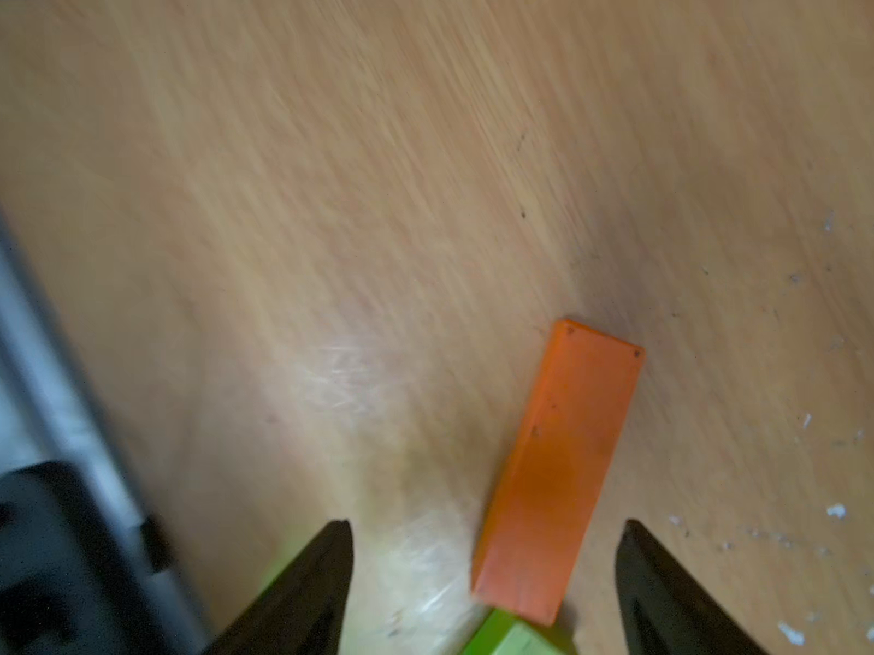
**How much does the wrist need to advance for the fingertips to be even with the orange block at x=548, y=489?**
Estimated 2.0 cm.

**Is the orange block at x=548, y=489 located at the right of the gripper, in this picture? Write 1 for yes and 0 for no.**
1

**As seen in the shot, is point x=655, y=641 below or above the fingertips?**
In the shot, point x=655, y=641 is below the fingertips.

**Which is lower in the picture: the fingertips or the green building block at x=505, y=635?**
The green building block at x=505, y=635 is lower in the picture.

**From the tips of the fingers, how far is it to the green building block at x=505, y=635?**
Looks like 4.8 cm.

